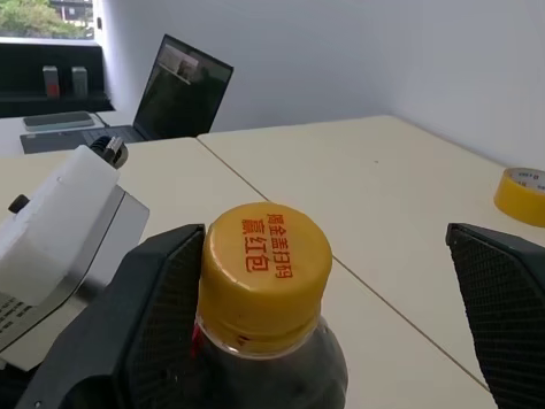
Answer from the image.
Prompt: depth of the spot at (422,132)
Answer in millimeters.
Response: 724mm

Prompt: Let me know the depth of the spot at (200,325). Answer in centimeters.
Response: 9.7cm

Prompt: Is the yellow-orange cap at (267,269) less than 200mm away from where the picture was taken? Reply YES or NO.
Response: YES

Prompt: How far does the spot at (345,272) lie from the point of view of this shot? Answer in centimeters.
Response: 38.3cm

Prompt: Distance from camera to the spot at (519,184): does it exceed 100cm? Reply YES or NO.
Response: NO

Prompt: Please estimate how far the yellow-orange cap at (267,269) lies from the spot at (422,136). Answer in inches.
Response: 26.8in

